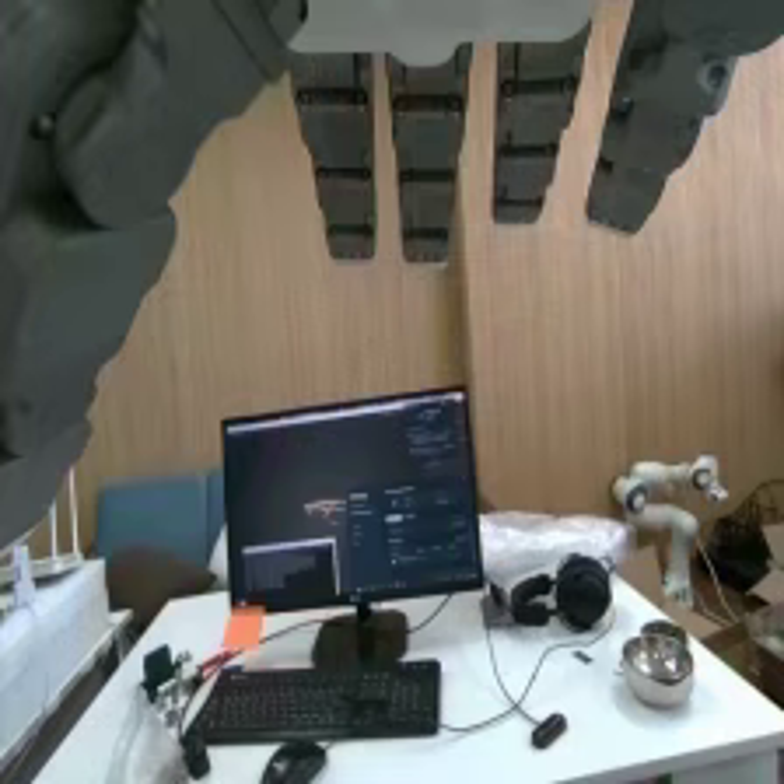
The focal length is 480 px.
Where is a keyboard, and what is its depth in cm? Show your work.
Position in the image: (316, 701)
Edge pixels: (202, 709), (440, 697)
Apparent size = √((440 − 202)² + (709 − 697)²) = 238 px
Actual size ≈ 43.2 cm
Depth = focal length × actual size ÷ apparent size = 480 × 43.2 ÷ 238 = 87.1 cm
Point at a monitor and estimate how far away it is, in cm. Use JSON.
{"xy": [351, 509], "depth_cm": 102.3}
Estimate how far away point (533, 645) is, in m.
0.958
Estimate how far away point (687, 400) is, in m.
2.818
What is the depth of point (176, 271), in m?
2.652
